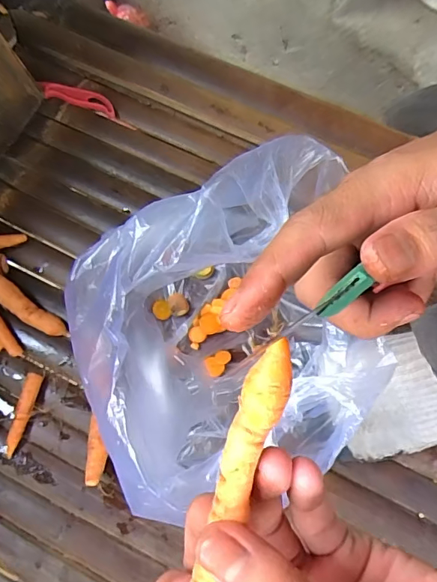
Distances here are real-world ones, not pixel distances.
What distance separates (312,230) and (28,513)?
0.333 m

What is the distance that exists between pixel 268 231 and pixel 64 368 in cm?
20.9

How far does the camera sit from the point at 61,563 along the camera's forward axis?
1.134ft

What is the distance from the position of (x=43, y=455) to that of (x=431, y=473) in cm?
31.1

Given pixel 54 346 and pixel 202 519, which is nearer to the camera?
pixel 202 519

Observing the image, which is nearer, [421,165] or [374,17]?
[421,165]

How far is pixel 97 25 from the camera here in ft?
1.629

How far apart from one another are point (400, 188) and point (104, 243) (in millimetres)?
226

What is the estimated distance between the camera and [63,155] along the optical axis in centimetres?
45.3

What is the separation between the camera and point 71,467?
36.7cm

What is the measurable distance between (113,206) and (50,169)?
0.075 meters

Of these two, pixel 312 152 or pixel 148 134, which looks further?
pixel 148 134

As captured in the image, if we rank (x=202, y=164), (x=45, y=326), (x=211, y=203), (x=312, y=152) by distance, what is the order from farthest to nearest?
(x=202, y=164)
(x=45, y=326)
(x=312, y=152)
(x=211, y=203)

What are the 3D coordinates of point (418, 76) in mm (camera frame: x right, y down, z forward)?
(381, -409, 864)

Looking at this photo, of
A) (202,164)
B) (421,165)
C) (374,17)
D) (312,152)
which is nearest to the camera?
(421,165)

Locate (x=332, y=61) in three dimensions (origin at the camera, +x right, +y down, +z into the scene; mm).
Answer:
(235, -475, 932)

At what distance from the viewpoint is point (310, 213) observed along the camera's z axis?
0.507ft

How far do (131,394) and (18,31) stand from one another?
16.01 inches

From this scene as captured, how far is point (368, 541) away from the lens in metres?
0.190

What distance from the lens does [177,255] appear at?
0.287 metres

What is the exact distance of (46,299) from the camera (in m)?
0.408

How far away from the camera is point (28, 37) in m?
0.483

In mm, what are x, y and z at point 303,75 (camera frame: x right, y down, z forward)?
(191, -483, 1012)
